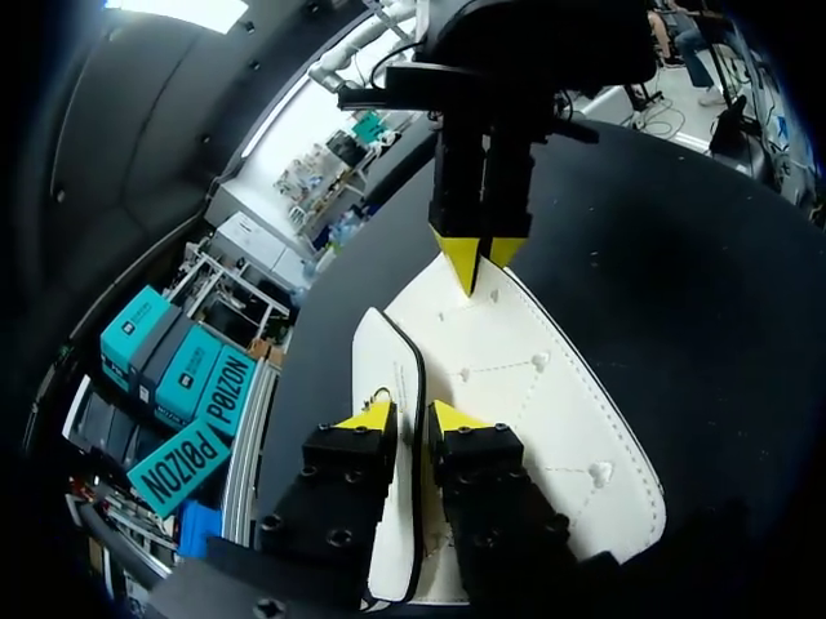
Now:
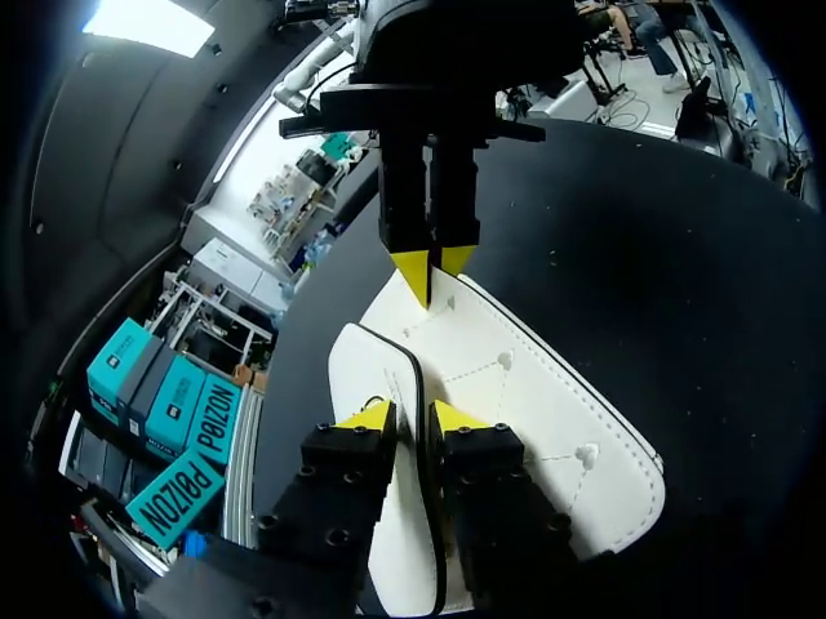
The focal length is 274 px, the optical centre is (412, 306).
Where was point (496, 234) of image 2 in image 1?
[538, 230]
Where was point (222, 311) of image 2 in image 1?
[242, 284]
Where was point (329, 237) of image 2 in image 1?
[355, 218]
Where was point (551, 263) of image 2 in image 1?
[592, 264]
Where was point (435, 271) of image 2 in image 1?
[483, 260]
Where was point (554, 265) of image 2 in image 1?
[595, 266]
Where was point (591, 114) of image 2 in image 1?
[627, 118]
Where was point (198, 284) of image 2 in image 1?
[219, 256]
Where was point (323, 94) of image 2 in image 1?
[389, 69]
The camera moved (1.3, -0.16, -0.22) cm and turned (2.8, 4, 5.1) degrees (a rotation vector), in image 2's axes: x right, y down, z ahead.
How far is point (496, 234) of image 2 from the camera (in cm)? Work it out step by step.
Same point in image 1: (538, 230)
Lens distortion: too large to triangulate
Depth ~ 21.9 cm
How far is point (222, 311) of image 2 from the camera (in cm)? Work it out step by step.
Same point in image 1: (242, 284)
Lens distortion: too large to triangulate
Depth ~ 319.8 cm
